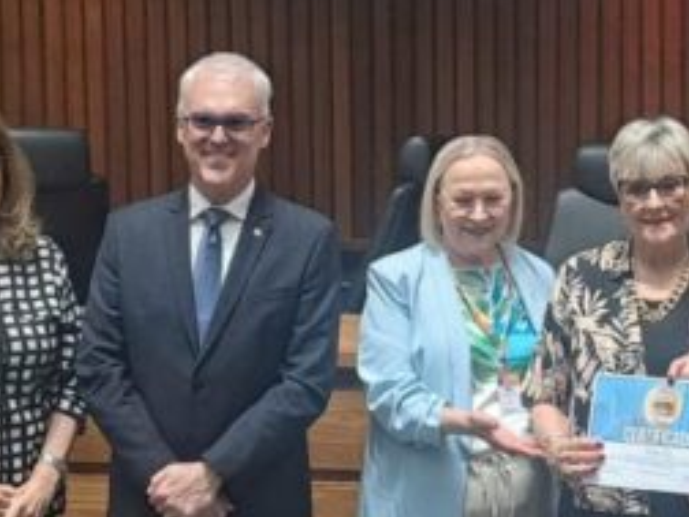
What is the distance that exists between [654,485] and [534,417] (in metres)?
0.23

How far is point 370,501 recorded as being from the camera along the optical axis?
2690 millimetres

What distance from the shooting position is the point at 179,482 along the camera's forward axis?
2554 mm

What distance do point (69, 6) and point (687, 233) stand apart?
448 cm

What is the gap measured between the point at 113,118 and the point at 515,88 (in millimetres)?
1580

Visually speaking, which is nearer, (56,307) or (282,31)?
(56,307)

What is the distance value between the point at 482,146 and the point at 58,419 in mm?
794

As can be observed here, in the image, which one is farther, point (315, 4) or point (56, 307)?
point (315, 4)

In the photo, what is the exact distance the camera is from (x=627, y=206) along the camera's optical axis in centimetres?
247

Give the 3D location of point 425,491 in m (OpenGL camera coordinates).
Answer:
(0.13, -0.36, -2.64)

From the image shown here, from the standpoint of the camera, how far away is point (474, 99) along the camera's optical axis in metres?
6.57

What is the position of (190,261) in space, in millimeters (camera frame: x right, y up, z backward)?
(-240, -4, -2654)

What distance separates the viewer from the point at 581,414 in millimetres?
2490

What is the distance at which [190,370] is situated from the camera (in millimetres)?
2610

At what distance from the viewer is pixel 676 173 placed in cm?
242

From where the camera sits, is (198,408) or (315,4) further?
(315,4)

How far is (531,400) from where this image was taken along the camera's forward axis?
8.47ft

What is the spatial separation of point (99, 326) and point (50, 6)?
4.15 meters

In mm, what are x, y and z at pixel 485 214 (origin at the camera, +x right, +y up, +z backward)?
(216, 67, -2577)

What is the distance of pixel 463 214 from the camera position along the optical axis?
102 inches

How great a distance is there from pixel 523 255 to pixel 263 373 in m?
0.47
